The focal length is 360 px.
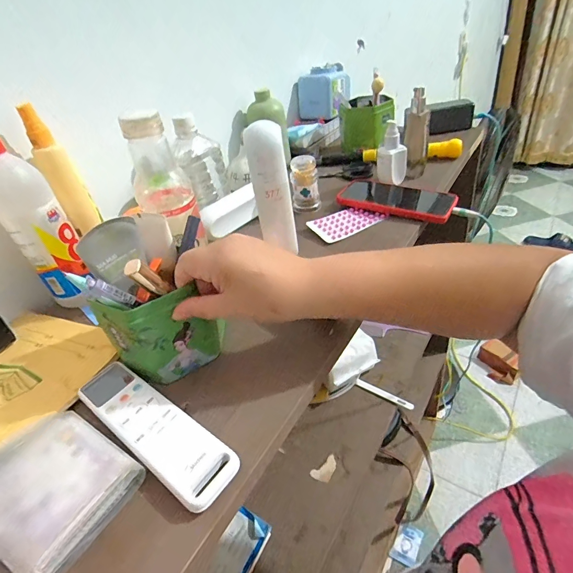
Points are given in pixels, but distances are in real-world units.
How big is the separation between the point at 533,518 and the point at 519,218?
2.746 meters

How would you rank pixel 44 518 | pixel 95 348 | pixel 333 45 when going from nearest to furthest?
pixel 44 518 → pixel 95 348 → pixel 333 45

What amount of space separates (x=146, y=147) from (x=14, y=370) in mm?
269

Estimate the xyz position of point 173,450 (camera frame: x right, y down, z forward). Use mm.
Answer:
(-84, 123, 271)

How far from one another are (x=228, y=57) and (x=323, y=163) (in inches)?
10.18

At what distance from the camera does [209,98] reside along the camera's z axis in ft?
2.214

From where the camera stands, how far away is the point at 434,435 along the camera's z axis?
1.404 metres

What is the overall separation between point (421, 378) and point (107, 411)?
97.4cm

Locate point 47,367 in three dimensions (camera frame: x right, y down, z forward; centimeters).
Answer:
(-24.7, 8.3, 37.4)

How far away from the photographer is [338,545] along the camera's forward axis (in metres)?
0.799

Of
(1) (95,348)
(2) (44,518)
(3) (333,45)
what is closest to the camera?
(2) (44,518)

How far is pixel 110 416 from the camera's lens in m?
0.303

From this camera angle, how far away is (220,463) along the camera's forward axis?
261 mm

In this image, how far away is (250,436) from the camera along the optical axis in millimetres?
290

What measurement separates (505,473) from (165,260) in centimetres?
155.5

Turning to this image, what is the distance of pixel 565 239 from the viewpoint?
2246mm

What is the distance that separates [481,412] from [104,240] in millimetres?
1605

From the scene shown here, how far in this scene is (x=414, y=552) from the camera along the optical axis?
114.7cm

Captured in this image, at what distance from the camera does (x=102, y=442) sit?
0.281 metres

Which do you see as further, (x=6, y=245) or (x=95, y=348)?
(x=6, y=245)

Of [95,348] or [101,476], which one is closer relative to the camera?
[101,476]

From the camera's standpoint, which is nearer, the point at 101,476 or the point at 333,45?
the point at 101,476

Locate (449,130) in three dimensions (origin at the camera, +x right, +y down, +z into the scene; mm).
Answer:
(344, -329, 763)
